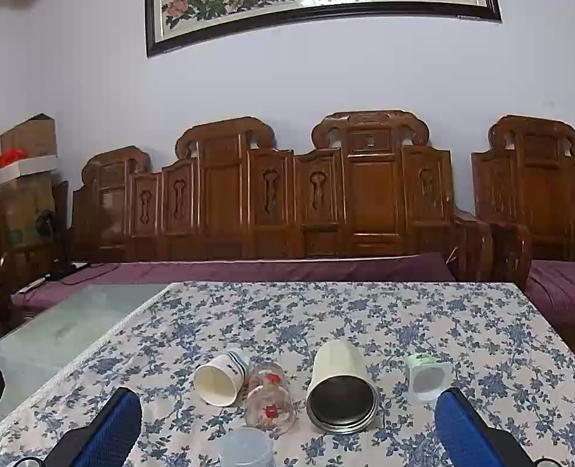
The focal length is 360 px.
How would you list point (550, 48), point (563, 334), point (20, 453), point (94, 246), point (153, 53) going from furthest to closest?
point (94, 246), point (153, 53), point (550, 48), point (563, 334), point (20, 453)

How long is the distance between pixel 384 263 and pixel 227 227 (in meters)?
0.752

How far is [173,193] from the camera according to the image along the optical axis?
71.37 inches

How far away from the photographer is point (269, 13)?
5.142ft

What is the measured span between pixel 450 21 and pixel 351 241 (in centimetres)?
117.8

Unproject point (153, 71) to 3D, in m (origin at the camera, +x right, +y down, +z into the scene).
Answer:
(-0.730, -0.926, 1.781)

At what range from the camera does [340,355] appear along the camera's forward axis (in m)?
0.458

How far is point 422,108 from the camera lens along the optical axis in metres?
1.502

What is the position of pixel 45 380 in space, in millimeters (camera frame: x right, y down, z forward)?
(-486, 270, 561)

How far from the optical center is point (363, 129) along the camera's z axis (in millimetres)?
1561

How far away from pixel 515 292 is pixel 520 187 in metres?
0.831

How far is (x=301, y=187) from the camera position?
5.382 ft

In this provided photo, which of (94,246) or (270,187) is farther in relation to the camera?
(94,246)

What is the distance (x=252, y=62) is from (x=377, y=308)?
139.1cm

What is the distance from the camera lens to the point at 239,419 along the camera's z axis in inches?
17.84

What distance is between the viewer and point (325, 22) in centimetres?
152.4

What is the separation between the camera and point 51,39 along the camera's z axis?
190.5 centimetres

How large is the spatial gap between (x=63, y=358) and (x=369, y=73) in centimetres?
158.7

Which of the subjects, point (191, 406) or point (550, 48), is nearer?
point (191, 406)

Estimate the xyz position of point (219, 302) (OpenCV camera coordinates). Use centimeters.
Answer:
(-17.0, 17.0, 88.7)

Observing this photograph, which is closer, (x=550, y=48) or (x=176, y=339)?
(x=176, y=339)

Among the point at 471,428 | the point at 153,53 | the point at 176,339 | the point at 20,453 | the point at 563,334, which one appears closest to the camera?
the point at 471,428

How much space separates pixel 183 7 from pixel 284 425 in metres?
2.015
